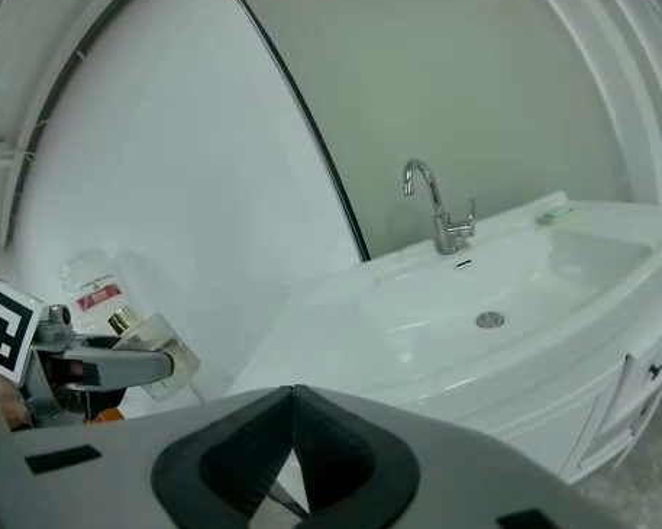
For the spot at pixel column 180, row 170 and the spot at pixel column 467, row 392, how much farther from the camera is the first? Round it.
I'd say 50 centimeters.
